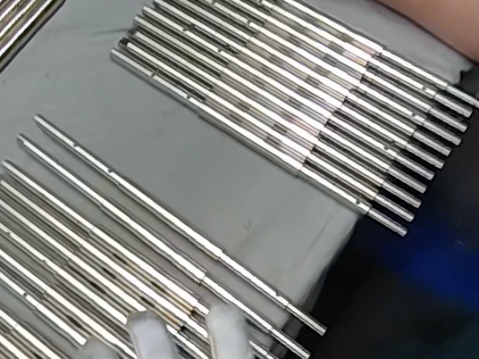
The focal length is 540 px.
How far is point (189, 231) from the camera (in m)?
0.311
